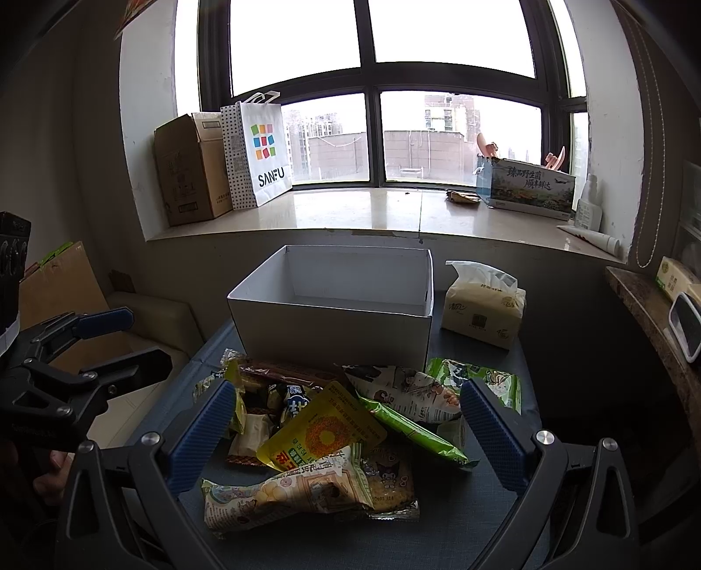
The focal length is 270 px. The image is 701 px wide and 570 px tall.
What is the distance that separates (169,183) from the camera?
75.2 cm

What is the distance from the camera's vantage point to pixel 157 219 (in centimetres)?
78.8

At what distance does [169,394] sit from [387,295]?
1.464 feet

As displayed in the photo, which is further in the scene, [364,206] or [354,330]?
[364,206]

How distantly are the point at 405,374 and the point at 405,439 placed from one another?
0.08 m

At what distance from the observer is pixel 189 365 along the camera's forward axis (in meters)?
0.42

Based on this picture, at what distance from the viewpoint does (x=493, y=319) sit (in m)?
0.38

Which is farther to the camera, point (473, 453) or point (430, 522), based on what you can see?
point (473, 453)

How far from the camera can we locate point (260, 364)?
0.36 metres

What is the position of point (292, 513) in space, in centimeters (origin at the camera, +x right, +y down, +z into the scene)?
(-5.0, 19.9, 19.6)

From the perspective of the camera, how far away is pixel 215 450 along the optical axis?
28.5cm

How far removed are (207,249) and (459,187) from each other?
3.029 ft

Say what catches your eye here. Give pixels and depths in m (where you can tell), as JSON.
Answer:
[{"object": "white box", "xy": [333, 325], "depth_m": 0.346}, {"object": "long cartoon-printed packet", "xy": [285, 491], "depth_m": 0.194}, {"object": "blue tabletop", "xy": [460, 526]}, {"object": "yellow pouch", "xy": [324, 432], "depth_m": 0.264}]

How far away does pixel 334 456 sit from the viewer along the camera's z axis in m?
0.23

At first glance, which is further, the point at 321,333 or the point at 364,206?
the point at 364,206

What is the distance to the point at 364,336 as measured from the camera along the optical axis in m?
0.34

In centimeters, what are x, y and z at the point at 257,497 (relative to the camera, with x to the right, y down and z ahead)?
(-8.0, 17.6, 18.9)

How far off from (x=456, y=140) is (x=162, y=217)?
3.800 feet
